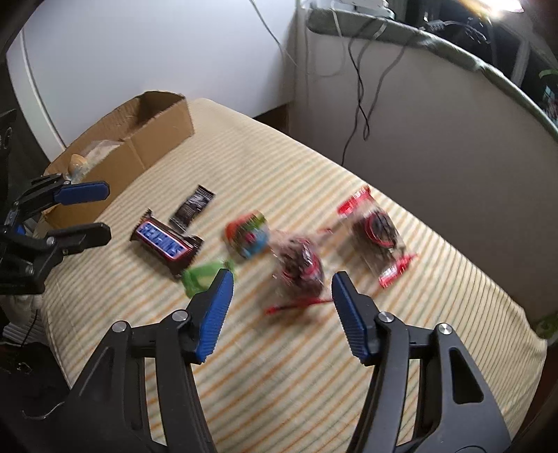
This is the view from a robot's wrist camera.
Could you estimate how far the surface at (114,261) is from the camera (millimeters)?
The depth is 174 mm.

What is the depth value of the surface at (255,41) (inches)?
Somewhere near 15.4 in.

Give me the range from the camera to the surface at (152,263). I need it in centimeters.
That's 17.7 cm.

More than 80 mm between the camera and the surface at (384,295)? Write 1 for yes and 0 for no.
1

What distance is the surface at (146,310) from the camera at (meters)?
I'd estimate 0.150 m.

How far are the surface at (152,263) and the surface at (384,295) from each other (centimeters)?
Just about 21.3 cm.

